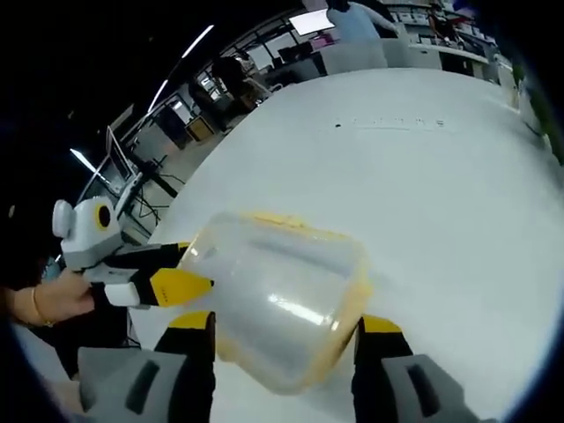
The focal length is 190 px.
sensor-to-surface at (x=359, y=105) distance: 35 cm
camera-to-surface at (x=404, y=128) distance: 24 cm
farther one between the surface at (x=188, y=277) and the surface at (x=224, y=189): the surface at (x=224, y=189)
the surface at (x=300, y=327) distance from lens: 14 cm
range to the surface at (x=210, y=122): 371 cm
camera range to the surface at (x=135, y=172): 49 cm
